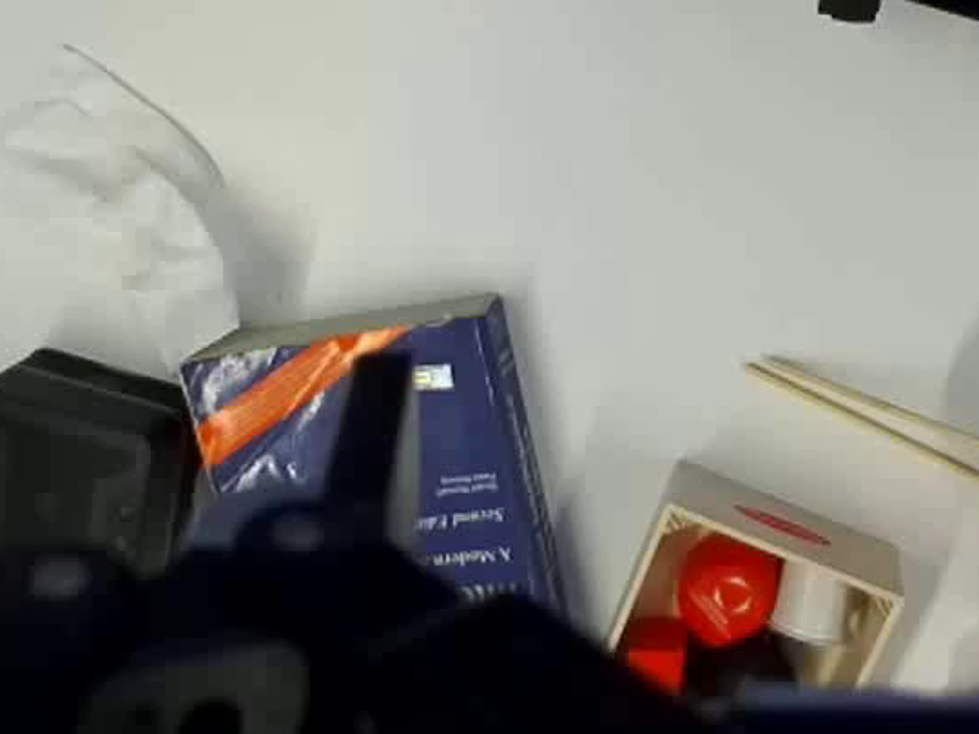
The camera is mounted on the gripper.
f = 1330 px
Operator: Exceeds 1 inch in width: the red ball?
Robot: Yes.
